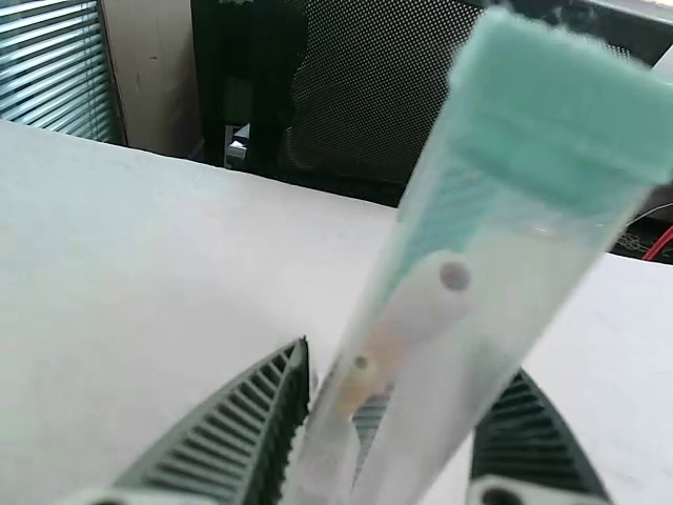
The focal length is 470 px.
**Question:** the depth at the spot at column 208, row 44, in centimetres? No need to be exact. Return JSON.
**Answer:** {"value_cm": 134}

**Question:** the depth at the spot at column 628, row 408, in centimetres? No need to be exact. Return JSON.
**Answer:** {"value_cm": 32}

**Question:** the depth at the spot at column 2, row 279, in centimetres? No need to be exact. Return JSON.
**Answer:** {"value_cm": 29}

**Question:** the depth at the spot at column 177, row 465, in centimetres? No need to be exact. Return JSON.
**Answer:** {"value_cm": 8}

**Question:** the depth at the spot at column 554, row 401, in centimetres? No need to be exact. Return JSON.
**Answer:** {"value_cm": 31}

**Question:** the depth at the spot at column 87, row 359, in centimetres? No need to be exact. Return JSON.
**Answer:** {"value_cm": 26}

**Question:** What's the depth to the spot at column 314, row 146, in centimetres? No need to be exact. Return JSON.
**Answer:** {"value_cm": 66}

